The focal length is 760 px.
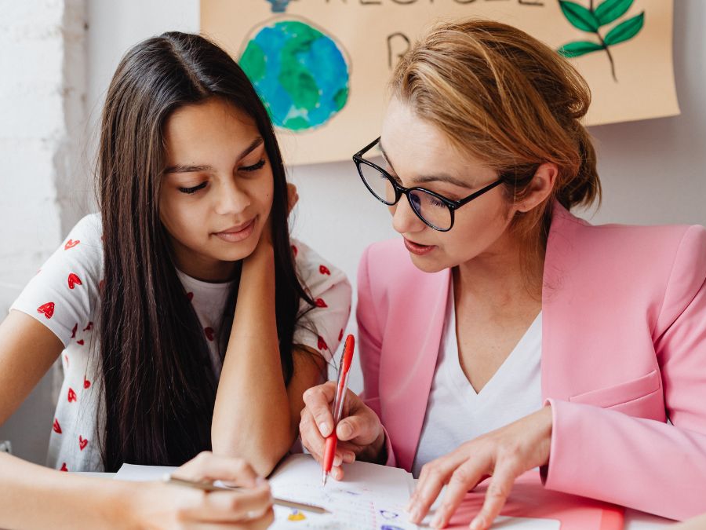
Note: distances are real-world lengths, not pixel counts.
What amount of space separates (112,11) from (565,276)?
1.12 m

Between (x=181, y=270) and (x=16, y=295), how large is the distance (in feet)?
1.70

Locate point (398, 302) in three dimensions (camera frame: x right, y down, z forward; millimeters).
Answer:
(76, 62, 1259)

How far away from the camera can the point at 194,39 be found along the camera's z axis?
3.79 feet

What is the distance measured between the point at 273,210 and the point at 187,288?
19 cm

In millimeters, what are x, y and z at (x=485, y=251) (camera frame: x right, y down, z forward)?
(208, -21, 1198)

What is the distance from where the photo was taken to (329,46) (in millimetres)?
1575

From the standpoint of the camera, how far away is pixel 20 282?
1.57 meters

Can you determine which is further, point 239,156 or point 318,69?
point 318,69

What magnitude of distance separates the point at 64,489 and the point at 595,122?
3.90ft

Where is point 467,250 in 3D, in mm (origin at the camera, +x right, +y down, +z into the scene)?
(162, -21, 1076)

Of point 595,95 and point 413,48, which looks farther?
point 595,95

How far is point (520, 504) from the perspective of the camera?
93 centimetres

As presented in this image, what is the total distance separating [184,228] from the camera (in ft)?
3.71

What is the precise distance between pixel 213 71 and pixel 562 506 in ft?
2.49

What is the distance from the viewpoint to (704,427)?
0.99m

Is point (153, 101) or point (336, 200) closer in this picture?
point (153, 101)

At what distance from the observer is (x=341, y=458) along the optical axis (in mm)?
1002

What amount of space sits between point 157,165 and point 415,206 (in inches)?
14.6

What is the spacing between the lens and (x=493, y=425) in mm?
1135

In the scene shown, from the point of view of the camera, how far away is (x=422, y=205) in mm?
1044
